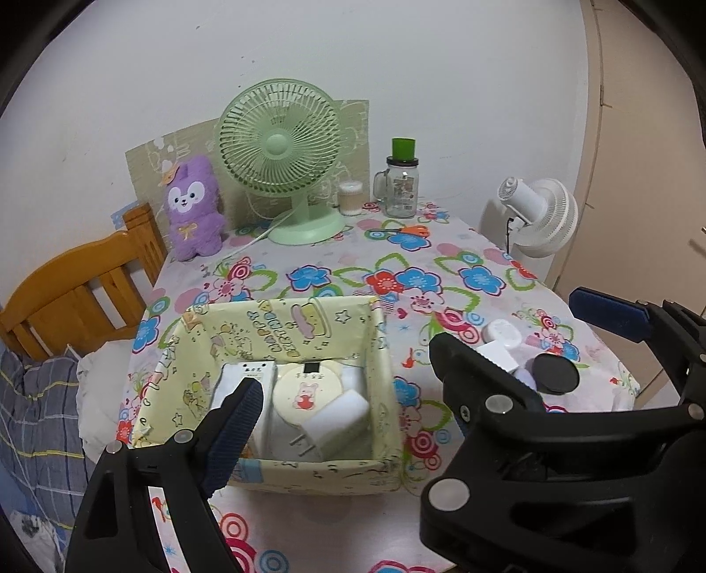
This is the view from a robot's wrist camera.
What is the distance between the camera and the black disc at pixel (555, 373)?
25.1 cm.
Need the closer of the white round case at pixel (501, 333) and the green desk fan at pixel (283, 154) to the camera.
The white round case.
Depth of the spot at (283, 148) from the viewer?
35.8 cm.
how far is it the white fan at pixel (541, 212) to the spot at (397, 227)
51.7 cm.
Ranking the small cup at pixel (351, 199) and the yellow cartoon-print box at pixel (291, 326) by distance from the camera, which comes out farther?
The small cup.
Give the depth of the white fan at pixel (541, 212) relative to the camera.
66.9 cm.
